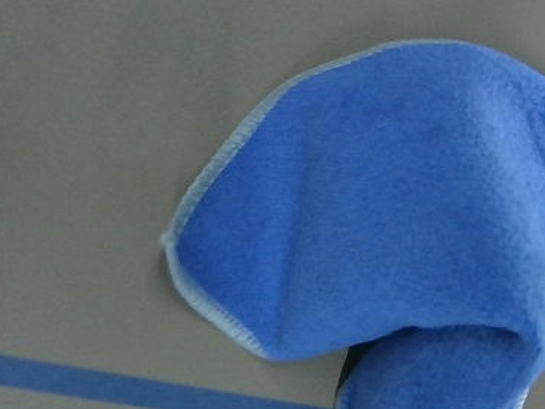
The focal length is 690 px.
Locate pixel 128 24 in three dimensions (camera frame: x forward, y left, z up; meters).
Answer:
(0.239, 0.050, 0.063)

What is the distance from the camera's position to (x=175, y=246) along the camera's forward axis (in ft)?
0.809

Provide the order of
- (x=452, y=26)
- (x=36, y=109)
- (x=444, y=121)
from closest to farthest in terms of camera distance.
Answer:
1. (x=444, y=121)
2. (x=36, y=109)
3. (x=452, y=26)

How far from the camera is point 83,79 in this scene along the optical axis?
23.8cm

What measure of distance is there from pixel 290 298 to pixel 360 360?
0.045 meters

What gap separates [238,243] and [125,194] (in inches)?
1.71

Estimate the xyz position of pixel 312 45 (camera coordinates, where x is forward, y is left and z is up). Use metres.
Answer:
(0.254, -0.015, 0.060)

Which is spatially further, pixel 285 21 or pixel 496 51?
pixel 496 51

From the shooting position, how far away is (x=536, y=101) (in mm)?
247

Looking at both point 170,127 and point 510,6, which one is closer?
point 170,127

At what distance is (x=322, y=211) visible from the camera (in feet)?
0.726

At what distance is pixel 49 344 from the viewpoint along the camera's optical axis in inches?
9.66

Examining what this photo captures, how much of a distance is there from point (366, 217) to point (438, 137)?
3.4 cm

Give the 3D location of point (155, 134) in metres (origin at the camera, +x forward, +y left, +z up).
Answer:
(0.245, 0.041, 0.025)

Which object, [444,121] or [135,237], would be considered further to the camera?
[135,237]

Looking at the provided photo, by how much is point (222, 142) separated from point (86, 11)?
0.064m

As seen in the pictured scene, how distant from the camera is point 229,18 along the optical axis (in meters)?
0.246

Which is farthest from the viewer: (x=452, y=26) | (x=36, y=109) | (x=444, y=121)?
(x=452, y=26)

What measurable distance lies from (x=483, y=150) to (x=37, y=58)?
15.0 cm

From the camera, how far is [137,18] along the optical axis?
0.239m

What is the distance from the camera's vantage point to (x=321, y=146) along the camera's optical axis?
22.9cm

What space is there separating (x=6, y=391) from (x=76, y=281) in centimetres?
4.2

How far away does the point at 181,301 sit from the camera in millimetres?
254
